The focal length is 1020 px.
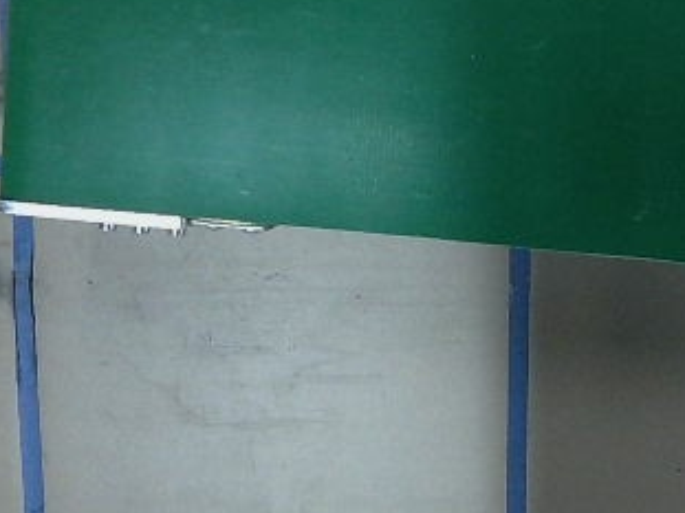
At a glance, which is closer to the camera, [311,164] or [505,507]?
[311,164]

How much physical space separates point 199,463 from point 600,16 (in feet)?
0.963

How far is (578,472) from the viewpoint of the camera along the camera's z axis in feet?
1.655

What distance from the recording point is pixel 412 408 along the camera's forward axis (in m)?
0.509

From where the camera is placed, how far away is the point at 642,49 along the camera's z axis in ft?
1.332

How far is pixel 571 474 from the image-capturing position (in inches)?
19.88

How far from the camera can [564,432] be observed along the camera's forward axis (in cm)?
50.2

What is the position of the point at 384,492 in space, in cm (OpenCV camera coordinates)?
(2.1, 11.9, 51.7)

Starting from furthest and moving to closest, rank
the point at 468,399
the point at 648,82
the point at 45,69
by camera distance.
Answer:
the point at 468,399, the point at 45,69, the point at 648,82

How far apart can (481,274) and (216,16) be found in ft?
0.574

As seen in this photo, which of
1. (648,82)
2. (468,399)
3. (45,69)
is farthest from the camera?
(468,399)

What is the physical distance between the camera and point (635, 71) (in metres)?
0.407

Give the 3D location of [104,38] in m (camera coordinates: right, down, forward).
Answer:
(-0.096, -0.089, 0.429)

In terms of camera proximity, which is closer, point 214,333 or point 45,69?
point 45,69

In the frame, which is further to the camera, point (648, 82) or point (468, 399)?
point (468, 399)

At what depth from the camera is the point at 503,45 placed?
1.350 feet

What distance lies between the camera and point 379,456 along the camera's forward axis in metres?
0.515

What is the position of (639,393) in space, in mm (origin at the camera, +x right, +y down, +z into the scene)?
(147, 68, 495)

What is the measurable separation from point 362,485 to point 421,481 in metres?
0.030

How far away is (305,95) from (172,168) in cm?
6.2

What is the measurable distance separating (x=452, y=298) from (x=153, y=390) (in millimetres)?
155

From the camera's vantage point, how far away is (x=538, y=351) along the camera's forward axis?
1.632ft

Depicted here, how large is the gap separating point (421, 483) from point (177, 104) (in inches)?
8.80
